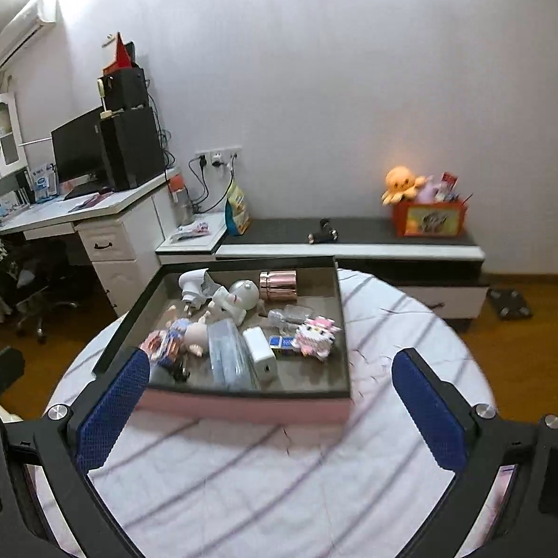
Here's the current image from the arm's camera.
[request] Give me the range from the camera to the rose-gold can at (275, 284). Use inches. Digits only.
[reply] 16.1
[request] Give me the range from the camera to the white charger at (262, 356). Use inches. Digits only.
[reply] 11.5
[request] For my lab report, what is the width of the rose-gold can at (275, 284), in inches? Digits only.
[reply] 2.1
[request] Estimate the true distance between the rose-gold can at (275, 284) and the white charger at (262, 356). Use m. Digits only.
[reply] 0.137
